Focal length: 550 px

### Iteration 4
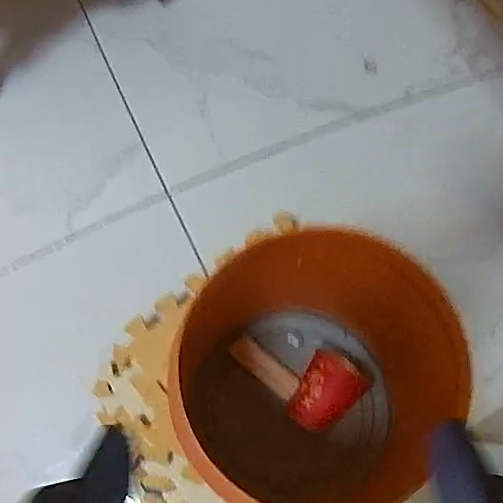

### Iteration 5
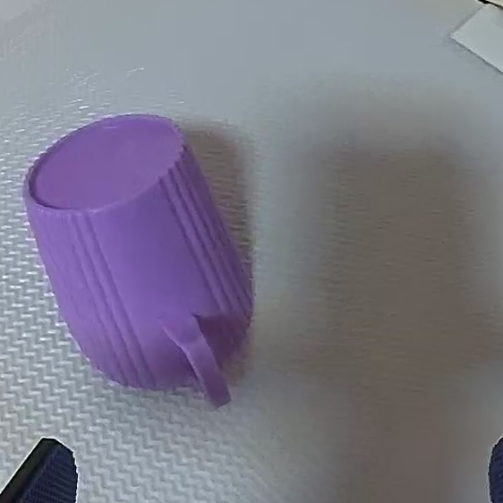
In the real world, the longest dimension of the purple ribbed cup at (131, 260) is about 102 mm.
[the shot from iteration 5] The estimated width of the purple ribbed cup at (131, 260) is 61 mm.
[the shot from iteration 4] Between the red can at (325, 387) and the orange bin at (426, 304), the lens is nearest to the orange bin.
